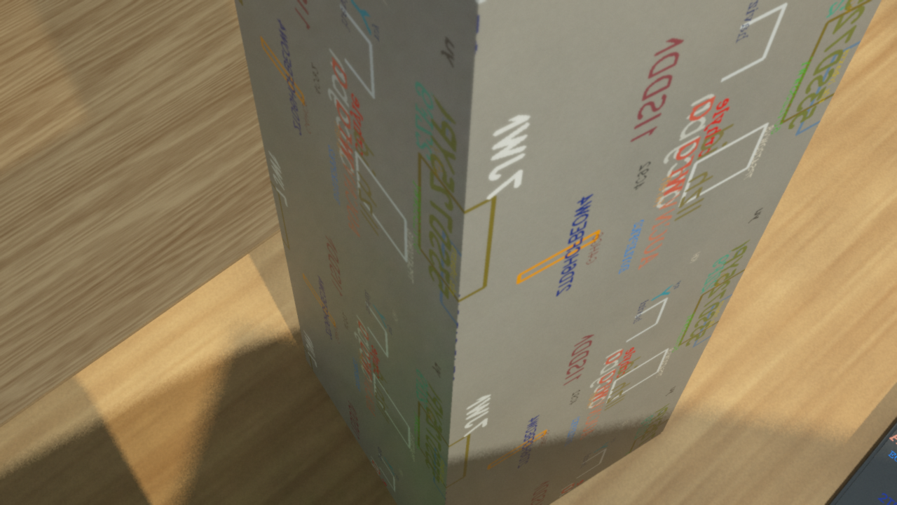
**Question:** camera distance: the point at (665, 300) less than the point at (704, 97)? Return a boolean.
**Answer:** False

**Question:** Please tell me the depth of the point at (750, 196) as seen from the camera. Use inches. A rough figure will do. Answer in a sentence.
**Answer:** Seen from the camera, the point at (750, 196) lies at a depth of 8 in.

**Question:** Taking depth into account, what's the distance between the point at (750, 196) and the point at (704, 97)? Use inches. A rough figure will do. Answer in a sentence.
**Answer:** The estimated distance from the point at (704, 97) to the point at (750, 196) is 2 in.

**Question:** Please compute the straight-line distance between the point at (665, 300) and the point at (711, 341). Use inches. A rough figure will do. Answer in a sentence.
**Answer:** Between the point at (665, 300) and the point at (711, 341), the distance is 5 in.

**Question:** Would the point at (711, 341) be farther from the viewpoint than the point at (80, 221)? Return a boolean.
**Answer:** False

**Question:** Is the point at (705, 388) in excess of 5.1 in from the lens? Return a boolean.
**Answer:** True

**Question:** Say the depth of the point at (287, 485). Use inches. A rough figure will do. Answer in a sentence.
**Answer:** In camera coordinates, the point at (287, 485) has a depth of 12 in.

